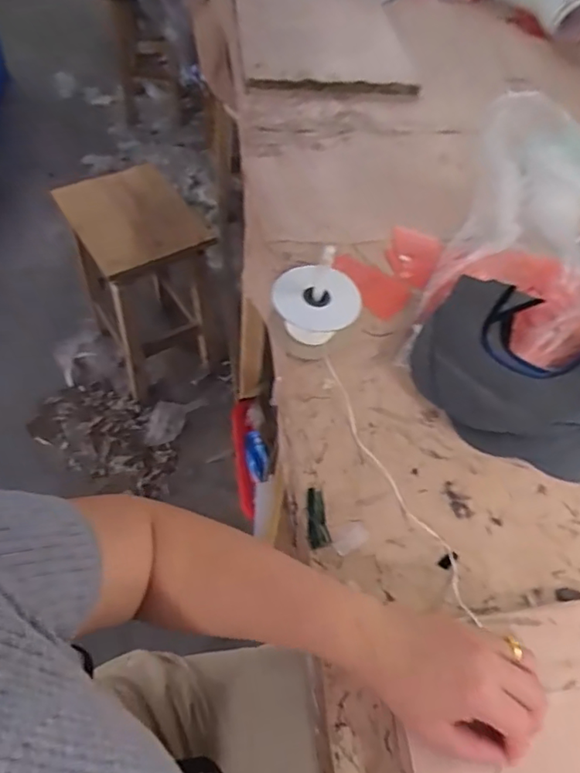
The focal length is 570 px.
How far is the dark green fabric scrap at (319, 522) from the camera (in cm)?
49.9
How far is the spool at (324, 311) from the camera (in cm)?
61.0
